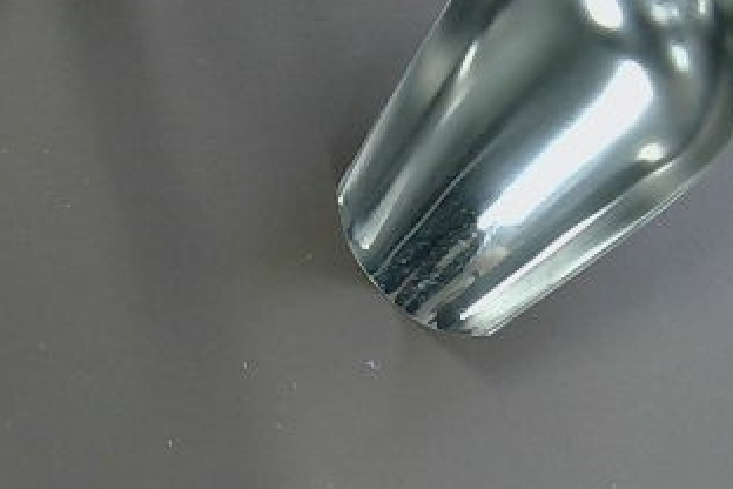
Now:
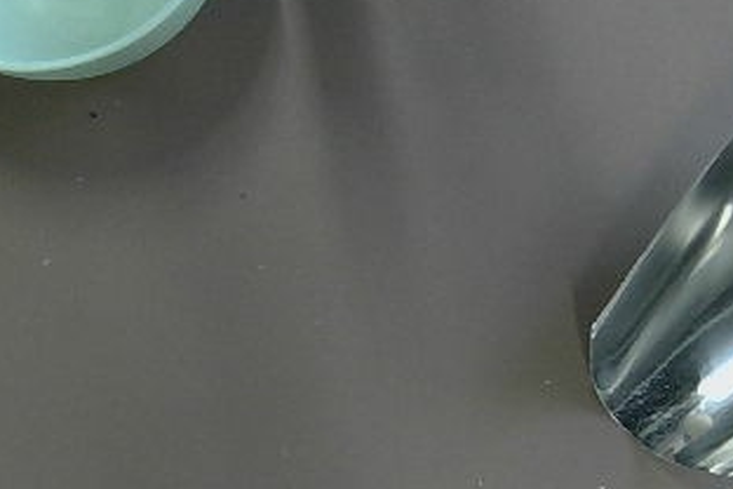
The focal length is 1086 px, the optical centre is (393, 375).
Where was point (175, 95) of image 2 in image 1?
out of view
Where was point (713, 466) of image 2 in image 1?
[475, 328]
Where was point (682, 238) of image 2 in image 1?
[427, 83]
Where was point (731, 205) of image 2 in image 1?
[476, 45]
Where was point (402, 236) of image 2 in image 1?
[151, 109]
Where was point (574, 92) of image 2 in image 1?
out of view
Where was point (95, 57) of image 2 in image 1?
out of view
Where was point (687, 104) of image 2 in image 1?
out of view
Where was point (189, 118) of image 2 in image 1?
out of view
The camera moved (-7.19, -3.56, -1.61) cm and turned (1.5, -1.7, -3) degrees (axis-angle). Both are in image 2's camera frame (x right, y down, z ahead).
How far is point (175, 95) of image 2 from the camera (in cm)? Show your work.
Match in image 1: out of view, so can't triangulate
Estimated depth ≈ 40.8 cm
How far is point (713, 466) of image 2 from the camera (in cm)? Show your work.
Match in image 1: (475, 328)
Lens distortion: small
With the camera's turn undone = (475, 328) rotated by (-1.5, 1.7, 3) degrees = (509, 362)
Disparity in x = 509 - 713 = -204 px
Pixels from centre = 509 - 393 = 116 px
Depth = (focal length × move right - pixels from centre × move ahead) / disparity = (1086 × (-7.19) - 116 × (-1.61)) / (-204) = (-7808.34 - (-186.76)) / (-204) = -7621.58 / (-204) = 37.4 cm
